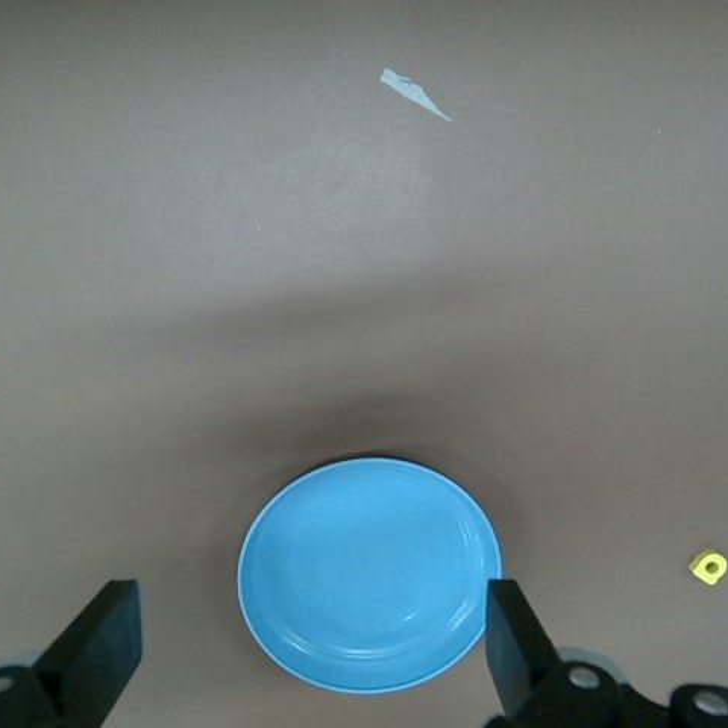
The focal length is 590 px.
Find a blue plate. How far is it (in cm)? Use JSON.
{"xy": [369, 561], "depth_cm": 45.6}
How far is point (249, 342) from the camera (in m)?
0.420
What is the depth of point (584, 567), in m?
0.472
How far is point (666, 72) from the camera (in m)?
0.393
